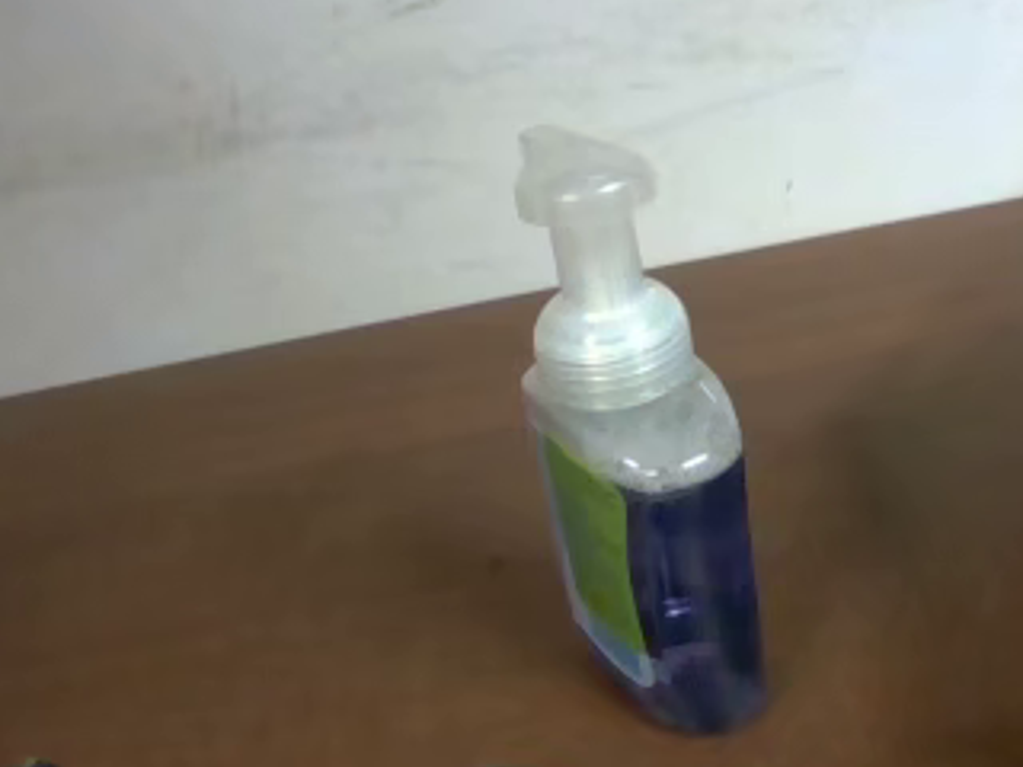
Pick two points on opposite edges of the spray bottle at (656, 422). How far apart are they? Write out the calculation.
Real span ≈ 5.1 cm
Opposite edges: (539, 448), (730, 407)
Apparent span = √((730 − 539)² + (448 − 407)²) = 195 px
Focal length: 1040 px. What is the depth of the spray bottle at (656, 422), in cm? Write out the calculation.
Depth = focal length × real span ÷ apparent span = 1040 × 5.1 ÷ 195 = 27.2 cm
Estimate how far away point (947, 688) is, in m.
0.316
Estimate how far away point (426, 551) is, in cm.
42.7
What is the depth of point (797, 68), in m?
0.573
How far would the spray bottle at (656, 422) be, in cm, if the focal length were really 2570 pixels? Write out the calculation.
Depth = focal length × real span ÷ apparent span = 2570 × 5.1 ÷ 195 = 67.2 cm
